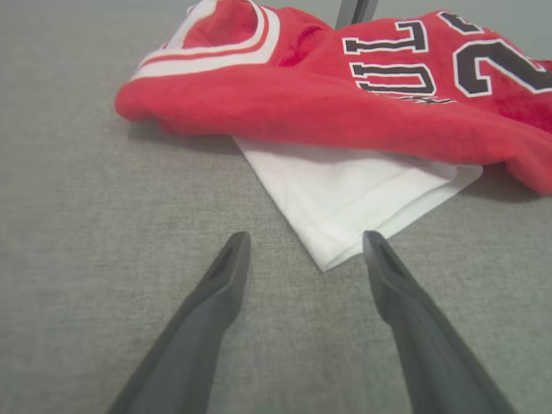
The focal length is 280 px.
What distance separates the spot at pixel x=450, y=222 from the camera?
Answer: 133 millimetres
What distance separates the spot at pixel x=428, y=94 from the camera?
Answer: 187 millimetres
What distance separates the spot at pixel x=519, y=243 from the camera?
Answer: 131 millimetres
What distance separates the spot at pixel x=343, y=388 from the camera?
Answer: 92 millimetres
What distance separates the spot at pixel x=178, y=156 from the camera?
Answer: 141 millimetres
